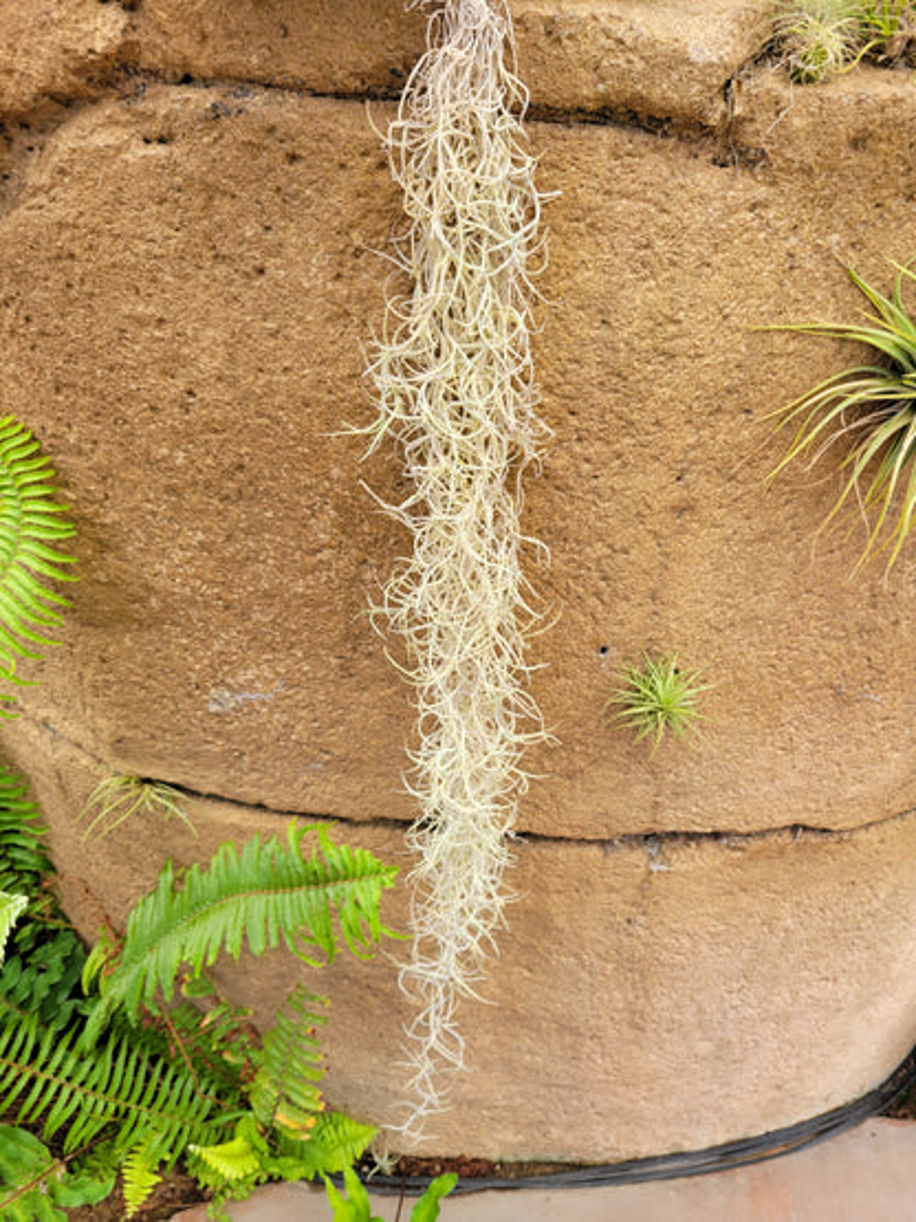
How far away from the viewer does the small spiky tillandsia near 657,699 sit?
88.8 cm
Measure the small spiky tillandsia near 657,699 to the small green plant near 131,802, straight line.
49.4 cm
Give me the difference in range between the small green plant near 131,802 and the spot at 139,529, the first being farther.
16.5 cm
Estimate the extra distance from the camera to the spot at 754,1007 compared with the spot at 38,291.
32.3 cm
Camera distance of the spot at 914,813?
102.2 cm
